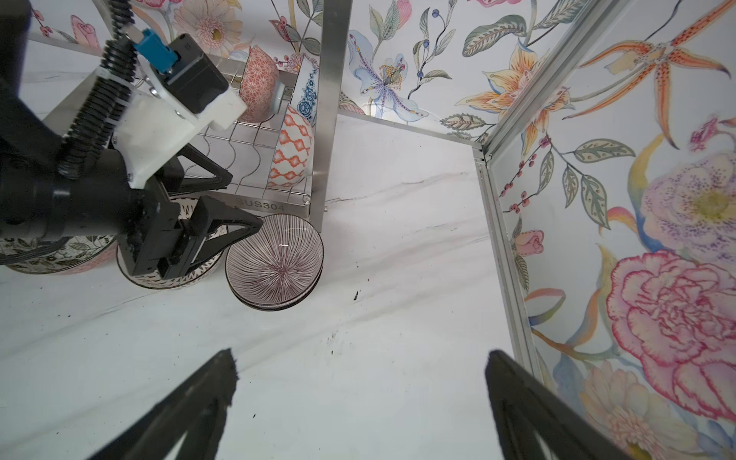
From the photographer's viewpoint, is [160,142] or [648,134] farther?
[648,134]

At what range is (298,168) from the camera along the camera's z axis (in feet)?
1.145

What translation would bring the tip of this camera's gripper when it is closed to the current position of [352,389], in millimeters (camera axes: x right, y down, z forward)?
(-6, 148, 221)

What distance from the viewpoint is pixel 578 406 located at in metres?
0.351

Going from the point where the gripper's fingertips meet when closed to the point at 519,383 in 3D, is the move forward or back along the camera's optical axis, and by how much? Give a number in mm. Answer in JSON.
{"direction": "back", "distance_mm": 18}

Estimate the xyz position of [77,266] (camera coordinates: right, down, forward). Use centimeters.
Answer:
(-31.5, 5.2, 28.7)

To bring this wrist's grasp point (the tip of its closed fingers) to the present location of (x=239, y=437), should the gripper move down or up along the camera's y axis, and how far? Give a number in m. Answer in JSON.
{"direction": "down", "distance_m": 0.170}

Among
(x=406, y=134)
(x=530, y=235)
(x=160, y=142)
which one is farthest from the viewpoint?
(x=406, y=134)

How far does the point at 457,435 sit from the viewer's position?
1.020 feet

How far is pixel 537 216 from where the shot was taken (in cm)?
47.8

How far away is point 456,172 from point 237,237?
0.454m

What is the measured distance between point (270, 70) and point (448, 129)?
1.393 feet

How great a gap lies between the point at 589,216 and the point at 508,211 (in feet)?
0.588

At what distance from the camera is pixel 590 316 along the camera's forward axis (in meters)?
0.356

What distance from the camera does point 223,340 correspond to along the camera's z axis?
315mm

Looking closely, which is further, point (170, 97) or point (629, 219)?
point (629, 219)

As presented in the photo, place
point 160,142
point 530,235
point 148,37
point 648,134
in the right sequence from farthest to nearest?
point 530,235, point 648,134, point 160,142, point 148,37

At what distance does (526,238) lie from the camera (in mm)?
494

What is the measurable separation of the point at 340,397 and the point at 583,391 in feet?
1.088

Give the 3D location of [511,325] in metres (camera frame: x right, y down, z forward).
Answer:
(0.240, 0.158, 0.401)

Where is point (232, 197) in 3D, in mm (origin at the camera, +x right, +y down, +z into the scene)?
(-168, -25, 343)

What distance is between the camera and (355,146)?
20.69 inches

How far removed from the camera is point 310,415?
29.5 cm

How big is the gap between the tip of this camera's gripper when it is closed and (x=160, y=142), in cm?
18.8

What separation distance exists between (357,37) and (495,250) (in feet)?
1.516

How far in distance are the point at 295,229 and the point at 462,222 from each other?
1.013 ft

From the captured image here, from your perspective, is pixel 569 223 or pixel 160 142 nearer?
pixel 160 142
